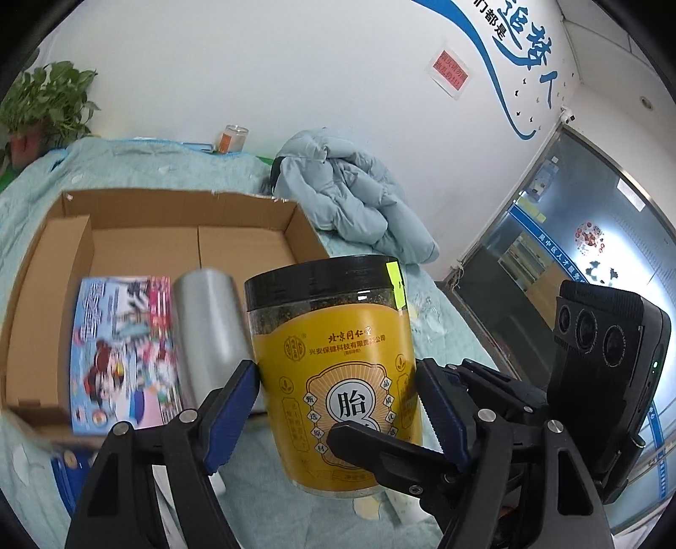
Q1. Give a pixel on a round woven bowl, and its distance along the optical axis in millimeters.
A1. round woven bowl not found

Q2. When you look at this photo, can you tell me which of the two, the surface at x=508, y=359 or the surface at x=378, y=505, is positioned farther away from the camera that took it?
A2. the surface at x=508, y=359

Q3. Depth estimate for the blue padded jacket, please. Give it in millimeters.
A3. approximately 591mm

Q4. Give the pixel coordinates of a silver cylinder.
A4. x=209, y=334

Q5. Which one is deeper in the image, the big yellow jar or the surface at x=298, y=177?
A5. the surface at x=298, y=177

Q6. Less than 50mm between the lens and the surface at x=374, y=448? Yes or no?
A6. no

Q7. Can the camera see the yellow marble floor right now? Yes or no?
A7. no

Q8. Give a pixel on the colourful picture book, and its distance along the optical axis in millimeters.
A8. x=123, y=351, 188mm

